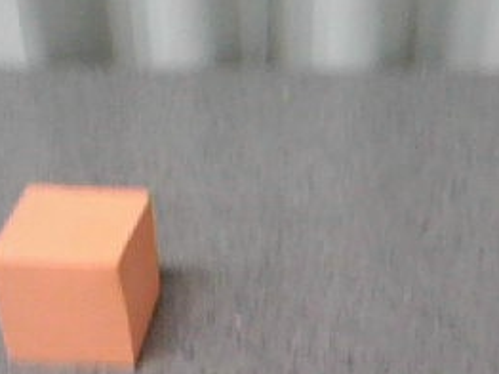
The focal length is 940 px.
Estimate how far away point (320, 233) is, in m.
0.53
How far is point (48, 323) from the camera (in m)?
0.43
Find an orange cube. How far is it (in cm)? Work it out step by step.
Position in the image: (73, 273)
Edge pixels: (70, 363), (78, 185)
Size in pixels = √((78 − 70)² + (363 − 185)²) = 178 px
Actual size ≈ 8.5 cm
Depth = focal length × actual size / size in pixels = 940 × 8.5 / 178 = 44.9 cm
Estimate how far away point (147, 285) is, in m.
0.46
